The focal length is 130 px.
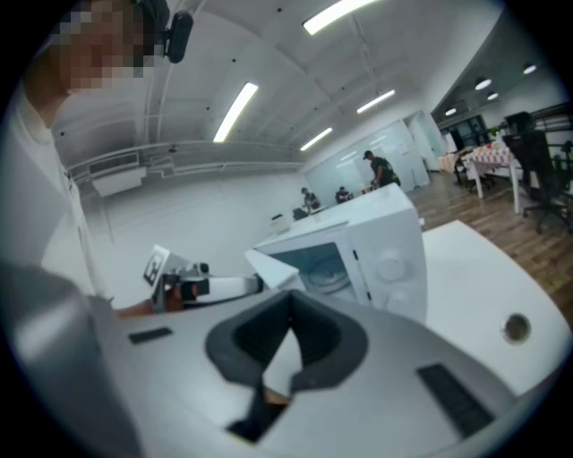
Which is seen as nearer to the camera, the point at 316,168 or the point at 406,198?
the point at 406,198

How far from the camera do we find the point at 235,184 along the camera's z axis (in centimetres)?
354.5

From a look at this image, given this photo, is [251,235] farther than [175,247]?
Yes

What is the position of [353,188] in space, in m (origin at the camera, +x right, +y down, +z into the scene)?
(2.356, -1.387, 4.731)

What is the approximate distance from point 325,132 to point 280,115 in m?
1.462

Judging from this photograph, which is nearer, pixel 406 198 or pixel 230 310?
pixel 230 310

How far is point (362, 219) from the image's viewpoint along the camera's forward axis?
7.39 inches

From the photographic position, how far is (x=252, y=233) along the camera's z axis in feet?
11.523

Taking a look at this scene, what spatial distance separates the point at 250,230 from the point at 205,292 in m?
3.498

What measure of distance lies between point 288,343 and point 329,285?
0.211 m

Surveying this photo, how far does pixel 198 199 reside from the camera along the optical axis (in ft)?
9.043

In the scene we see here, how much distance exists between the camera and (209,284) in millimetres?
132

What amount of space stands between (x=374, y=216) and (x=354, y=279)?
147mm

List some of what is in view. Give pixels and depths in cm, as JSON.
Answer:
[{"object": "microwave", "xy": [377, 250], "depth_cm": 17.4}]

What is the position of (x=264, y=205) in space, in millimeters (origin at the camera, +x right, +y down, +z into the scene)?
(-800, -604, 4047)

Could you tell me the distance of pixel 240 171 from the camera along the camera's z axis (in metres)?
3.788

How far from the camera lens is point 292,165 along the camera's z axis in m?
5.138

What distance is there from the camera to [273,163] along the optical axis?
4168 mm
